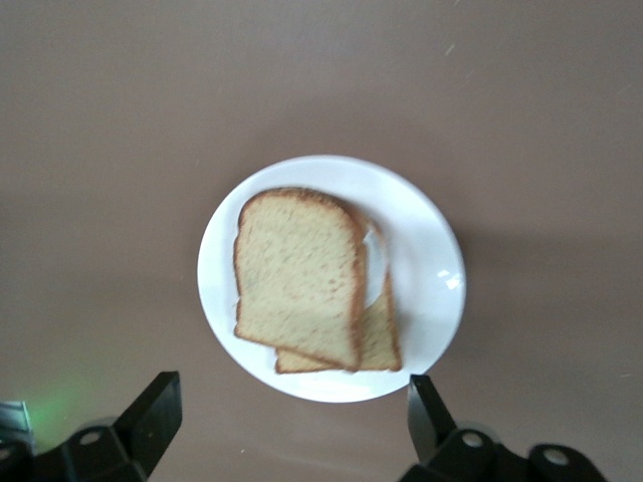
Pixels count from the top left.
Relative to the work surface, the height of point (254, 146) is 0 millimeters.
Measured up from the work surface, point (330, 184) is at 25 millimeters.
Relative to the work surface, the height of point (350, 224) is 37 millimeters.
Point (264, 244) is 35 millimeters above the work surface.
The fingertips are 196 millimeters off the work surface.
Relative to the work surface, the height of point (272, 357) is 28 millimeters.
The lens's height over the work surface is 329 millimeters.
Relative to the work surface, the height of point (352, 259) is 41 millimeters.
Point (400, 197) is 29 millimeters above the work surface.
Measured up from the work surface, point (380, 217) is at 16 millimeters.
